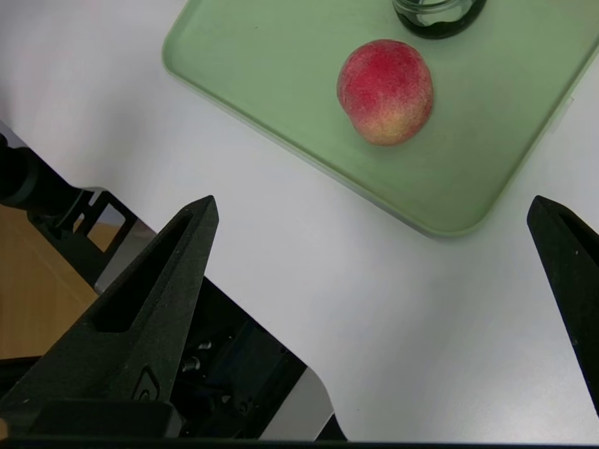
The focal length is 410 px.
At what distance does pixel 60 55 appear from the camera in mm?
540

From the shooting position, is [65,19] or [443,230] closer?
[443,230]

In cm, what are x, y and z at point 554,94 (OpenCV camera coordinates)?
(19.1, -9.8, 28.7)

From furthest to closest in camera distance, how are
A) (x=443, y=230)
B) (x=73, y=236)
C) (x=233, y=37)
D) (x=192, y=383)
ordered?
(x=73, y=236) > (x=192, y=383) > (x=233, y=37) > (x=443, y=230)

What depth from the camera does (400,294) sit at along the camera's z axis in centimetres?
30.7

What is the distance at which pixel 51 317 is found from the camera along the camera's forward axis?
1580 mm

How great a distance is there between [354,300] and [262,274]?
8.7 cm

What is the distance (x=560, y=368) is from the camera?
254mm

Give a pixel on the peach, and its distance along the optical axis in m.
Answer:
(385, 91), 0.272 m

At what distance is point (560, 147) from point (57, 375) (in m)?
0.322

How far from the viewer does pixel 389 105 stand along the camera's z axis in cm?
27.6

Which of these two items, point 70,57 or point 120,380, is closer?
point 120,380

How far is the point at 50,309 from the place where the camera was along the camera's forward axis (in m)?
1.587

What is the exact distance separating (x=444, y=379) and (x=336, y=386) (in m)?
0.083

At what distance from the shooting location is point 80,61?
1.710 ft

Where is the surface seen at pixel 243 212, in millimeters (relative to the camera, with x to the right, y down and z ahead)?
(-50, -11, 381)

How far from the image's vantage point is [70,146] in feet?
1.634

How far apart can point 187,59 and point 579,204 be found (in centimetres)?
39.9
